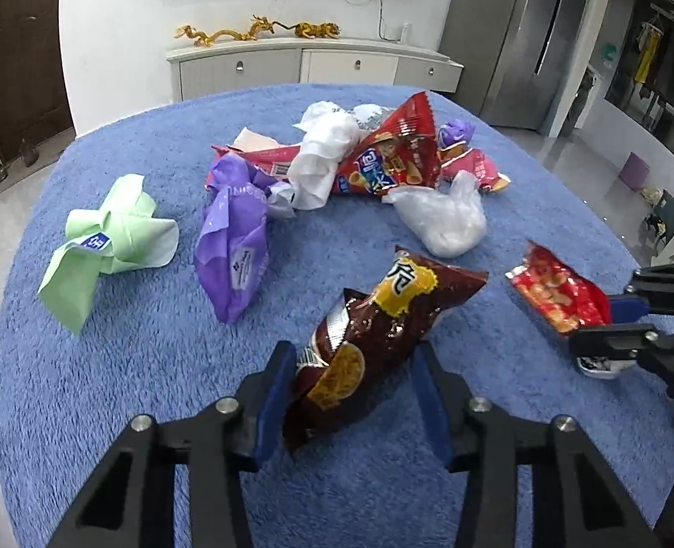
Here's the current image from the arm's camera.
Seen from the camera, the surface at (x=531, y=282) lies at a depth of 15.8cm.
Between the surface at (x=145, y=287) and the surface at (x=371, y=455), the distance is 14.6cm.
The surface at (x=145, y=287) has a depth from the camera of 14.7cm.
